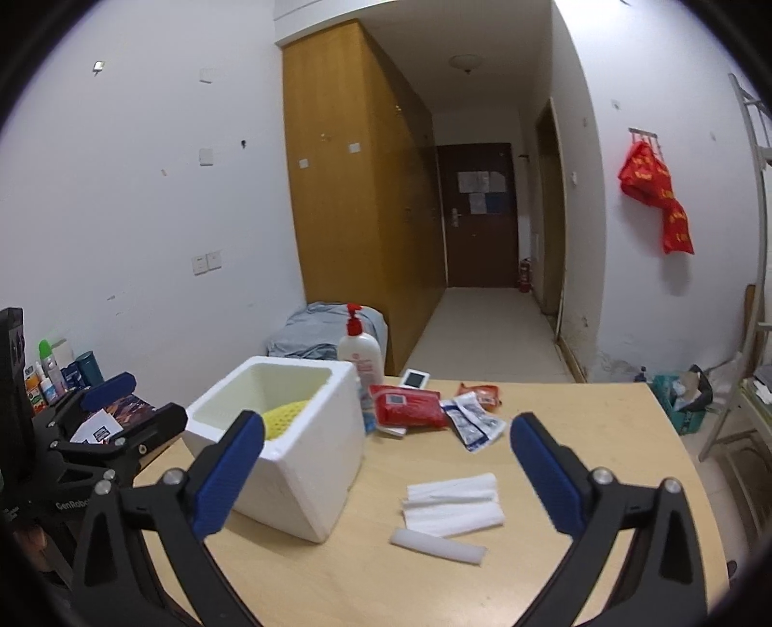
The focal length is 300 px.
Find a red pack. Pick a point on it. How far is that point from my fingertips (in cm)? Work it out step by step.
Where the fingertips would meet: at (389, 410), depth: about 12.9 cm
Red pack: at (398, 405), depth: about 44.8 cm
Forward = object depth - fingertip depth = 44.8 - 12.9 = 31.9 cm
Right of the fingertips: about 1.7 cm
Down from the fingertips: about 8.3 cm
Straight-line distance = sqrt(forward^2 + right^2 + down^2) = sqrt(31.9^2 + 1.7^2 + 8.3^2) = 33.0 cm
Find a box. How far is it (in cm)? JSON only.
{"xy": [301, 477], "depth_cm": 24.5}
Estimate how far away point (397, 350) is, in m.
2.025
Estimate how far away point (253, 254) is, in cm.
146.4
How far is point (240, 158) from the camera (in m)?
1.256
